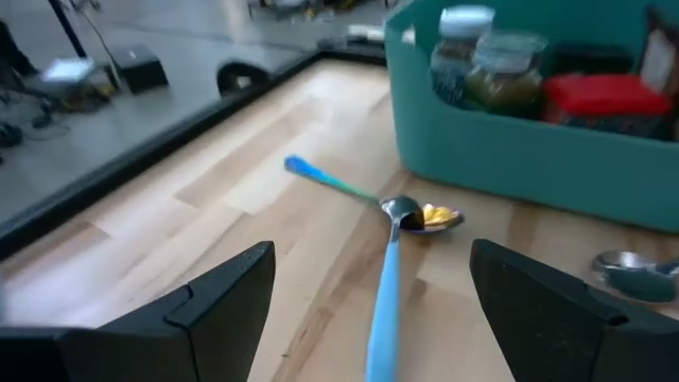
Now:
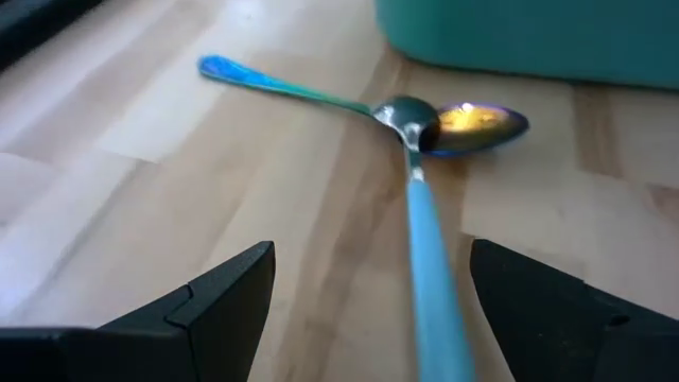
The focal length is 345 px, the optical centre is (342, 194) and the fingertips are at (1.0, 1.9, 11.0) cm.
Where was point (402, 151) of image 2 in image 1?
[391, 226]
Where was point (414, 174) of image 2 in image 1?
[393, 238]
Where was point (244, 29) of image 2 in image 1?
[316, 140]
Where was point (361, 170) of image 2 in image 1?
[367, 237]
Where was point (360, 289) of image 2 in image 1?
[352, 297]
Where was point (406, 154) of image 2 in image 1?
[392, 228]
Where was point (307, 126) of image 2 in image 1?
[340, 207]
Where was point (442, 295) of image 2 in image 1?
[391, 302]
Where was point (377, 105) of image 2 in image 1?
[385, 199]
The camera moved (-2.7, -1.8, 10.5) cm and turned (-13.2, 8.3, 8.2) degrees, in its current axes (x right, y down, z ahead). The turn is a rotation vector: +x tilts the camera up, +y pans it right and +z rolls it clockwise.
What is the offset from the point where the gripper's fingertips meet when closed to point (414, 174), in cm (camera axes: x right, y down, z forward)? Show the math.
Same point in image 1: (393, 238)
Lens distortion: small
Without the rotation = (393, 238) rotated by (13.2, -8.3, -8.2) degrees = (343, 154)
Disparity in x = 343 − 414 = -71 px
Pixels from centre = 343 − 342 = 1 px
Depth = (focal length × move right − pixels from centre × move ahead) / disparity = (345 × (-2.7) − 1 × 10.5) / (-71) = (-931.5 − 10.5) / (-71) = -942 / (-71) = 13.3 cm
Right of the camera = (x − centre x) × depth / focal length = (414 − 342) × 13.3 / 345 = 2.8 cm
Down from the camera = (y − centre y) × depth / focal length = (174 − 194) × 13.3 / 345 = -0.8 cm
From the fingertips = (right, down, depth) − fingertips = (2.8, -0.8, 13.3) − (1.0, 1.9, 11.0) = (1.8, -2.7, 2.3) cm
Between the fingers? no
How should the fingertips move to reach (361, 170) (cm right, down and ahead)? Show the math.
Same point in image 1: (367, 237)
Lens distortion: small
Without the rotation = (367, 237) rotated by (13.2, -8.3, -8.2) degrees = (317, 157)
Disparity in x = 317 − 361 = -44 px
Pixels from centre = 317 − 342 = -25 px
Depth = (focal length × move right − pixels from centre × move ahead) / disparity = (345 × (-2.7) − (-25) × 10.5) / (-44) = (-931.5 − (-262.5)) / (-44) = -669 / (-44) = 15.2 cm
Right of the camera = (x − centre x) × depth / focal length = (361 − 342) × 15.2 / 345 = 0.8 cm
Down from the camera = (y − centre y) × depth / focal length = (170 − 194) × 15.2 / 345 = -1.1 cm
From the fingertips = (right, down, depth) − fingertips = (0.8, -1.1, 15.2) − (1.0, 1.9, 11.0) = (-0.2, -3.0, 4.2) cm
Between the fingers? no
